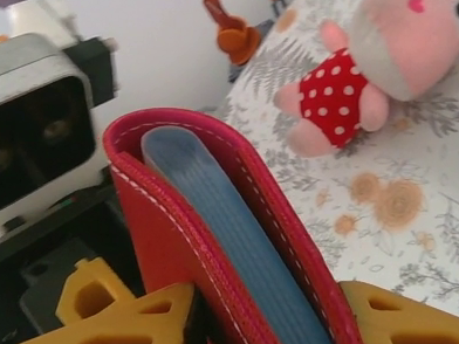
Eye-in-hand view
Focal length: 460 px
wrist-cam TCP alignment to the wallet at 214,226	1 centimeter left, 2 centimeters up
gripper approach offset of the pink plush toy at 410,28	30 centimeters
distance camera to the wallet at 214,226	8 centimeters
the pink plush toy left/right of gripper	right
